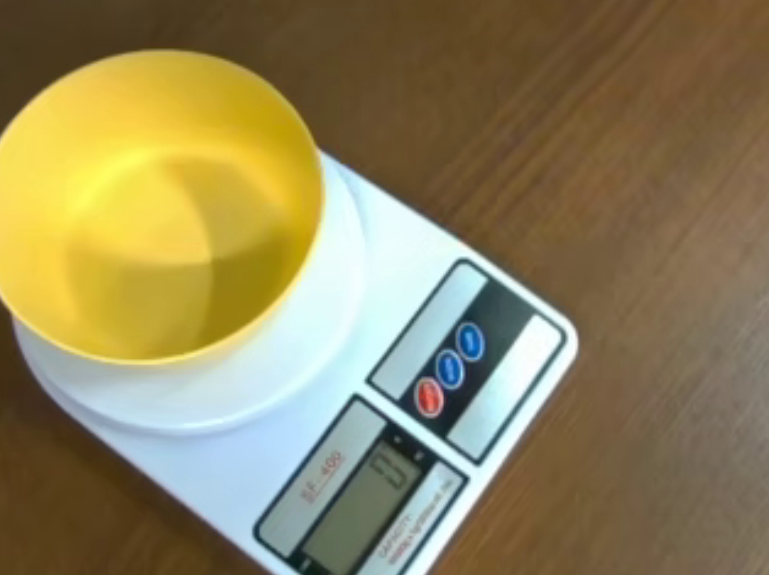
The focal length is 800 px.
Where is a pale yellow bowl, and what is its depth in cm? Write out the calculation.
Location: (153, 177)
Endpoints: (149, 52), (149, 363)
Size in the image = 363 - 52 = 311 px
Real size: about 11.4 cm
Depth = focal length * real size / size in the image = 800 * 11.4 / 311 = 29.3 cm
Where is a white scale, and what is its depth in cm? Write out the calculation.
Location: (326, 439)
Endpoints: (182, 501), (404, 206)
Size in the image = sqrt((404 - 182)^2 + (501 - 206)^2) = 369 px
Real size: about 15.2 cm
Depth = focal length * real size / size in the image = 800 * 15.2 / 369 = 33.0 cm
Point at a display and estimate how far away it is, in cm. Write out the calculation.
Location: (371, 500)
Endpoints: (321, 566), (401, 455)
Size in the image = sqrt((401 - 321)^2 + (566 - 455)^2) = 137 px
Real size: about 5.2 cm
Depth = focal length * real size / size in the image = 800 * 5.2 / 137 = 30.4 cm
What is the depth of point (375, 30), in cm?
39.4
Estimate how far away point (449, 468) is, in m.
0.312
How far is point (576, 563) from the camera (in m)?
0.316
